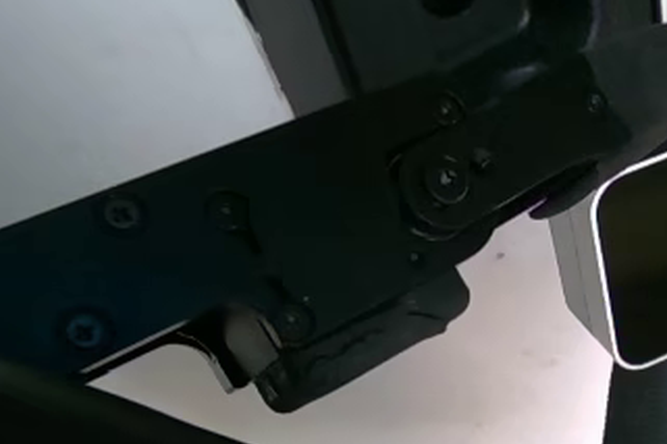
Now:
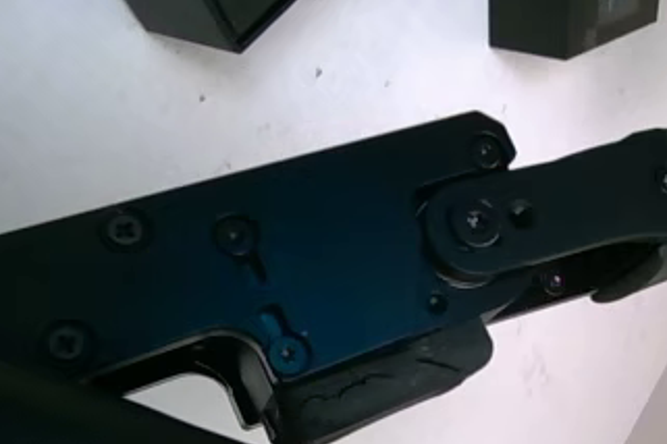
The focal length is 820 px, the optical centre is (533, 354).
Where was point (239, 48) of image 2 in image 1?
hidden
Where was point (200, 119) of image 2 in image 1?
hidden
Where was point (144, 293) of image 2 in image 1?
on the gripper
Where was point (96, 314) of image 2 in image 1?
on the gripper
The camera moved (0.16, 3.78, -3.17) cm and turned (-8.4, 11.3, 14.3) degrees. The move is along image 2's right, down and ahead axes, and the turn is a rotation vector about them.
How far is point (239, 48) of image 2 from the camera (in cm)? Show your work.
In image 1: hidden, so can't triangulate
Depth by eye ≈ 20.2 cm
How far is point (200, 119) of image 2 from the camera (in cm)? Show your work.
In image 1: hidden, so can't triangulate
Depth by eye ≈ 24.2 cm
